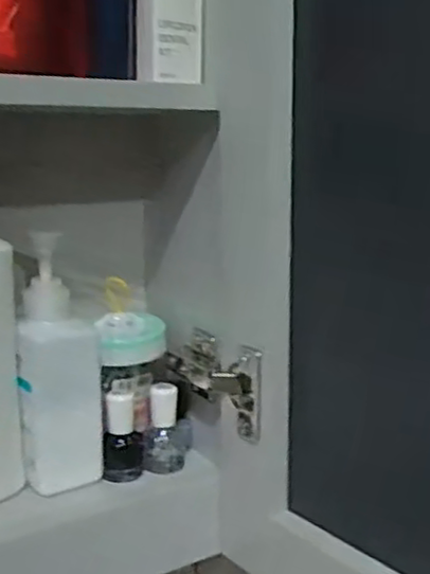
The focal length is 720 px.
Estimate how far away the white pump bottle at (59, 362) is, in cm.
48.7
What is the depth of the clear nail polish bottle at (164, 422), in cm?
52.2
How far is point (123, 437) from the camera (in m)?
0.495
